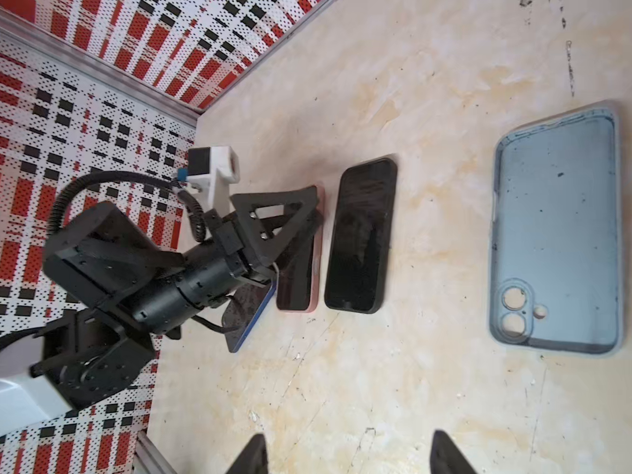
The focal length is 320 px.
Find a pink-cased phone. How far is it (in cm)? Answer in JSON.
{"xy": [299, 272], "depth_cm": 38.7}
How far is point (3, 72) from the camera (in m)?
0.588
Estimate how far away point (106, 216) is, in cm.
24.9
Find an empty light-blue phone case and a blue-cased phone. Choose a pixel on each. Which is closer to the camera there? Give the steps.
Empty light-blue phone case: pixel (556, 229), depth ≈ 21.4 cm
Blue-cased phone: pixel (251, 312), depth ≈ 45.5 cm
Compare the depths: 21.4 < 45.5
Closer to the camera: empty light-blue phone case
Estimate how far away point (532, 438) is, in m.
0.206
